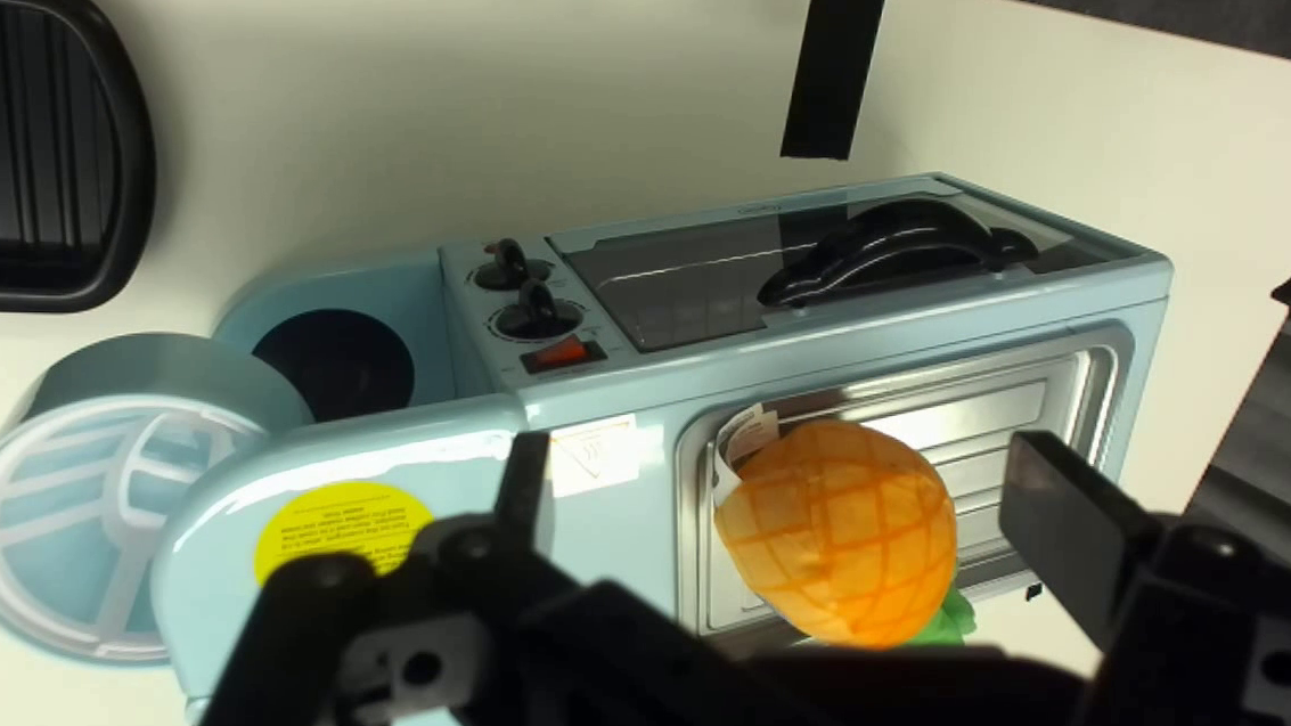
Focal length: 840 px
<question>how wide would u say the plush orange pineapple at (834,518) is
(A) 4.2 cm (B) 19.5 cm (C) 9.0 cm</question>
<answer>C</answer>
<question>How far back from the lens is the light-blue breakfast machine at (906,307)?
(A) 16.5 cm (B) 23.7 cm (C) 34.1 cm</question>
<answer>C</answer>
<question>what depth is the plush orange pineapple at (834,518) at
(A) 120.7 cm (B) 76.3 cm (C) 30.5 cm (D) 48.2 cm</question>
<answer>C</answer>
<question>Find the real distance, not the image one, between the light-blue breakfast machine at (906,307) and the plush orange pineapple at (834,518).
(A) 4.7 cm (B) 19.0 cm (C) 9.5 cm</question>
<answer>C</answer>
